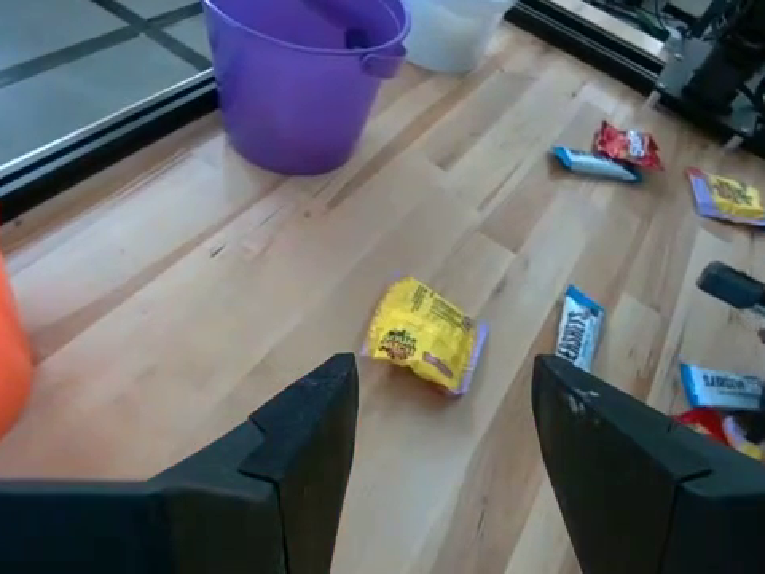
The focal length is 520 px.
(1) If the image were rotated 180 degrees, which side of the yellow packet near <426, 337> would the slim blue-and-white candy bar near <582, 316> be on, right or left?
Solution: left
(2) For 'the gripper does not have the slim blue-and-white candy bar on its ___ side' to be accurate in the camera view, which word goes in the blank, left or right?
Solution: left
